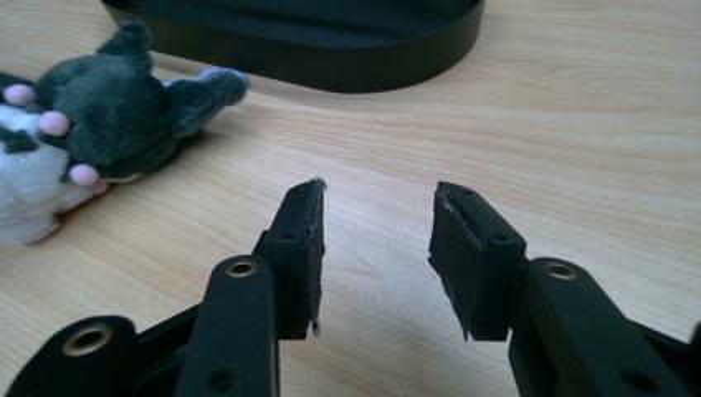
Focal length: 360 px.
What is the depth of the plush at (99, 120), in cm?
16.4
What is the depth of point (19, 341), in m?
0.143
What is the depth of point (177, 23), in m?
0.227
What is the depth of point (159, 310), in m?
0.145
